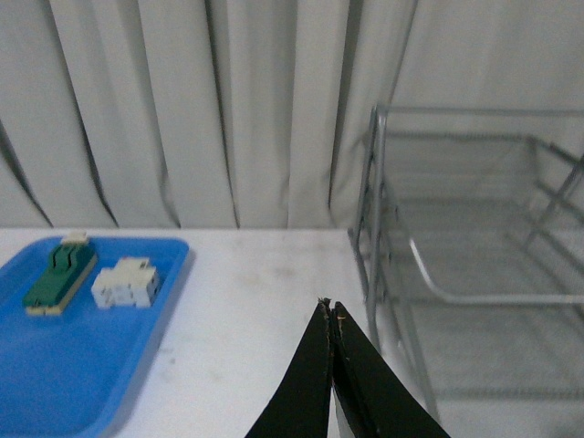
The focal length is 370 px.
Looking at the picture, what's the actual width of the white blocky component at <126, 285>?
3 inches
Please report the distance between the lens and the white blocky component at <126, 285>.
19 inches
